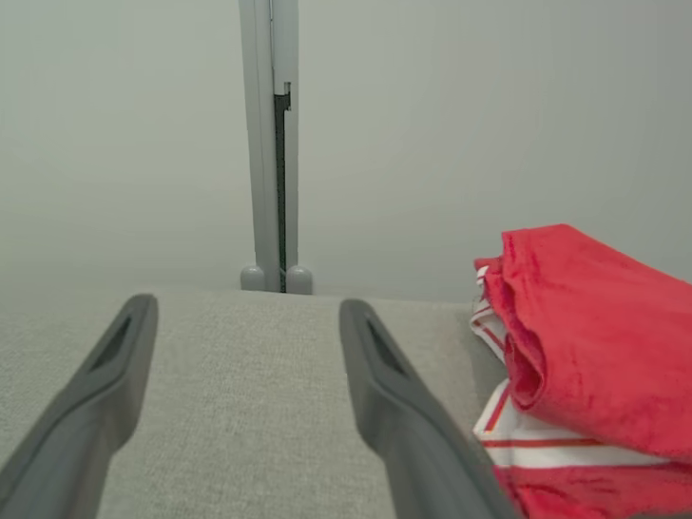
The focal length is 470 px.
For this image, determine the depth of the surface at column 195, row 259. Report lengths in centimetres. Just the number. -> 71.5
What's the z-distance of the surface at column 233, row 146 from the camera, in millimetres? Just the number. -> 640
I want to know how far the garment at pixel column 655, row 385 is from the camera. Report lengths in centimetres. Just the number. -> 24.4
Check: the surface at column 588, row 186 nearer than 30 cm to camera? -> No
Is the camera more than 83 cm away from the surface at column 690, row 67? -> No
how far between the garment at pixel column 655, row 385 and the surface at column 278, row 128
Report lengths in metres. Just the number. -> 0.520
